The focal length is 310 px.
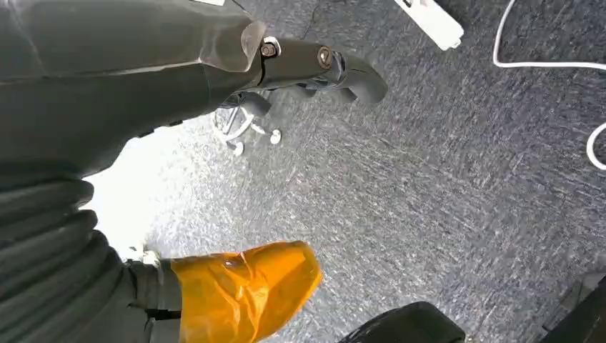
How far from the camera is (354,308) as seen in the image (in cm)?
71.0

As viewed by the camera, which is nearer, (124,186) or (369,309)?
(369,309)

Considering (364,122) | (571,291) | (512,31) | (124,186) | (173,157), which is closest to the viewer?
(571,291)

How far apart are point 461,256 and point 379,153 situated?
11.14 inches

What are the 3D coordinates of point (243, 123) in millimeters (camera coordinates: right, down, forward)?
(-243, -186, 1147)

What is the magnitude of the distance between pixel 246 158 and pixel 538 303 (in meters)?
0.895

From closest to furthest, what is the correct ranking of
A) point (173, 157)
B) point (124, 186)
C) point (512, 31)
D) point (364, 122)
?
point (512, 31), point (364, 122), point (173, 157), point (124, 186)

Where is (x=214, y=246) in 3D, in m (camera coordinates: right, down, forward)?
(-0.350, 0.277, 1.145)

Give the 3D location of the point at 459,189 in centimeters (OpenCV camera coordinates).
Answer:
(29.7, 3.1, 59.6)

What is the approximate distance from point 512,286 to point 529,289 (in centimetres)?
2.4

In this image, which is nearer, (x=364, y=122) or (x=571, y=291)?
(x=571, y=291)

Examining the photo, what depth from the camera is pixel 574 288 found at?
1.493 ft

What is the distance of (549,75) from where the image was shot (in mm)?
528

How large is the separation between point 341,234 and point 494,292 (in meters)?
0.344

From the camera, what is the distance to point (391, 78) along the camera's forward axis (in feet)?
2.450

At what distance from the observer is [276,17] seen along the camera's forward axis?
44.73 inches

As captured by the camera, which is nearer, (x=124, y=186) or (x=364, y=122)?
(x=364, y=122)

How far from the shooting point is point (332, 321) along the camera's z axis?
743 millimetres

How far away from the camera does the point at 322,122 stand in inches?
34.61

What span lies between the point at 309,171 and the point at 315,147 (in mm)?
70

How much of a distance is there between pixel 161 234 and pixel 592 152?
5.105 feet

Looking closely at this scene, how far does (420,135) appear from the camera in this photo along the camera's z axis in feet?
2.200

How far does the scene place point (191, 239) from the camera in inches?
49.71
